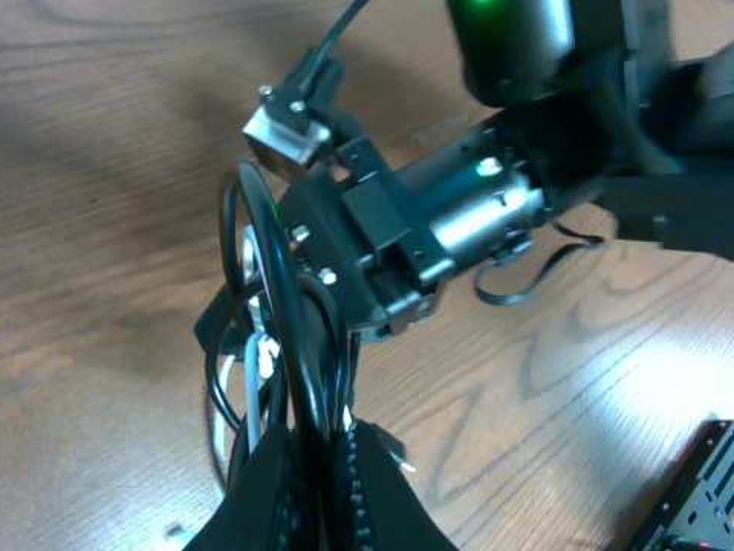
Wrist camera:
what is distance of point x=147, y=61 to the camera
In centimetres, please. 37.2 centimetres
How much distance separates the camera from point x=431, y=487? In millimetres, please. 402 millimetres
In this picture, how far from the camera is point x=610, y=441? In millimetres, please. 512 millimetres
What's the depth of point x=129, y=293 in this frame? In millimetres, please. 325 millimetres
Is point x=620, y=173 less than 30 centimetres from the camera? yes
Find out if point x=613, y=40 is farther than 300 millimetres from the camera no
